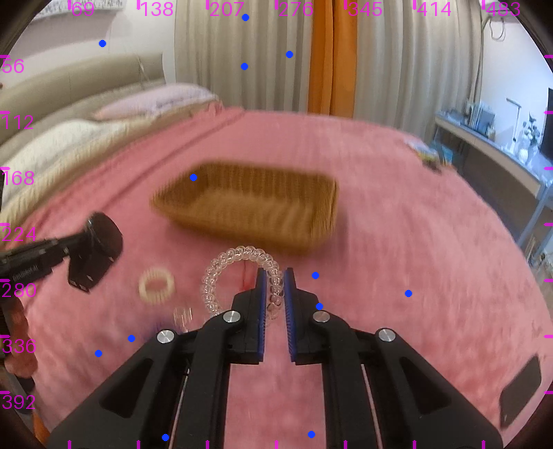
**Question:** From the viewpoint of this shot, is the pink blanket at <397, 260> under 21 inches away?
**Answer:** Yes.

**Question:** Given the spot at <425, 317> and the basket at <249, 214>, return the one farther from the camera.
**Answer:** I think the basket at <249, 214>.

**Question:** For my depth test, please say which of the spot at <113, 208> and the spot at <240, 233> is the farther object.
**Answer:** the spot at <113, 208>

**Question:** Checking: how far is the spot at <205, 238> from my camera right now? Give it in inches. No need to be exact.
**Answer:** It's about 13 inches away.

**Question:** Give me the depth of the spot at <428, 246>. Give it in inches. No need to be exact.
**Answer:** Approximately 12 inches.

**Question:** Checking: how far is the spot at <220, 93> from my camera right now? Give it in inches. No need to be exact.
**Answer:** Roughly 69 inches.

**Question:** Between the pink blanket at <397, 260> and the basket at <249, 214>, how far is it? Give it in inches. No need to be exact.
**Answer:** Close to 10 inches.

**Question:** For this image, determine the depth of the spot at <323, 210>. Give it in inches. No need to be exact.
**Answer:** 13 inches from the camera.

